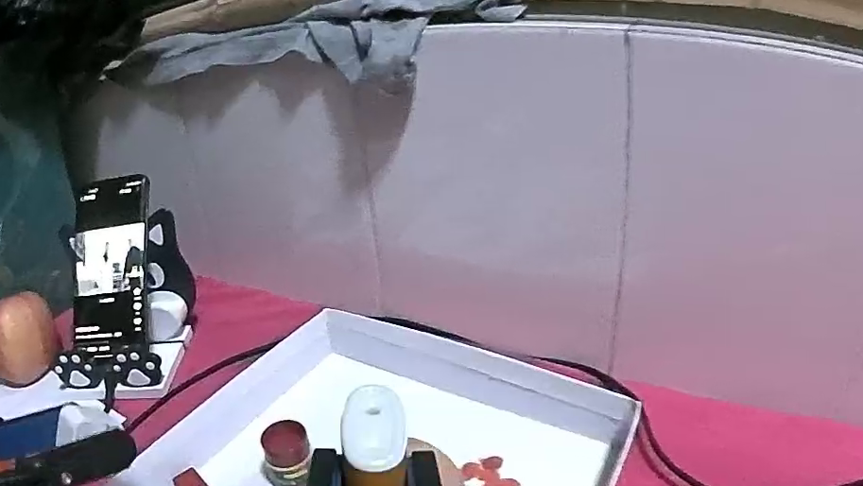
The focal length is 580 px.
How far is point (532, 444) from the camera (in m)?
0.367
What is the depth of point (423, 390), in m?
0.426
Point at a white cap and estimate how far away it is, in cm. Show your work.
Location: (375, 436)
Edges: (340, 428), (405, 428)
Size in the image = 405 − 340 = 65 px
Actual size ≈ 1.3 cm
Distance = focal length × actual size / size in the image = 580 × 1.3 / 65 = 11.6 cm
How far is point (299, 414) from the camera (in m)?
0.420
